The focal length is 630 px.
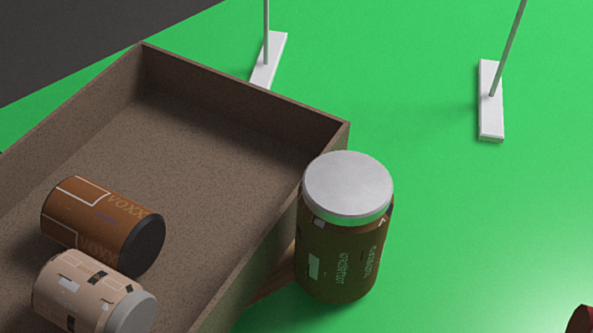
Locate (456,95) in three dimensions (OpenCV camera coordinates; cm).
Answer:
(21.8, -9.7, 87.1)

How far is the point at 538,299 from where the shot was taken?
656mm

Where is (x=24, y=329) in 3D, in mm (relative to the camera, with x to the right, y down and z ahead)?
(-265, 159, 602)

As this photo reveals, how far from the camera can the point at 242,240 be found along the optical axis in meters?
0.685

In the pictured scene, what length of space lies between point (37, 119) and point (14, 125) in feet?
0.095

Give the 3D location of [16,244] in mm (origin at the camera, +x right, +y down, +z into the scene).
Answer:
(-303, 85, 669)

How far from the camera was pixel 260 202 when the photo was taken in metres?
0.723

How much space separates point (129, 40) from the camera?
7.698 ft

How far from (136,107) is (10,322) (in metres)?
0.326

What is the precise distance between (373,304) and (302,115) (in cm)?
23.3

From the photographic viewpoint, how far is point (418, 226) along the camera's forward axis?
71.5 cm

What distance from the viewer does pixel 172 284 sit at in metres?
0.643

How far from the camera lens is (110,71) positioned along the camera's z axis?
0.767 metres

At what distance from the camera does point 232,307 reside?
0.593 meters

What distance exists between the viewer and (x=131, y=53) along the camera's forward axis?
79.2cm
